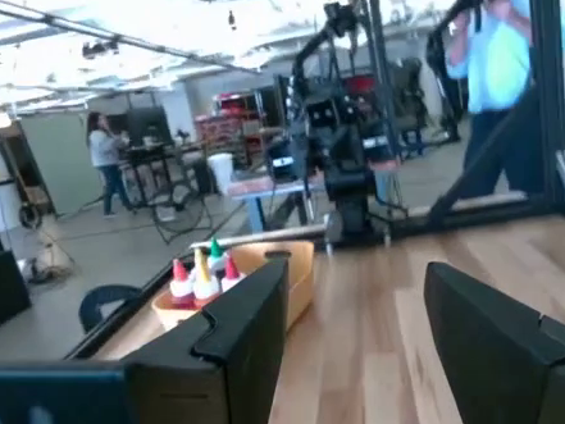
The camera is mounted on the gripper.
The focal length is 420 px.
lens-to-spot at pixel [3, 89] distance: 14 feet
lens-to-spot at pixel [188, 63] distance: 14 feet
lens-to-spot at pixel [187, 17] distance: 13 feet
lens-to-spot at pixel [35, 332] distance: 10 feet
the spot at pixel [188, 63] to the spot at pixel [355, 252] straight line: 13 feet
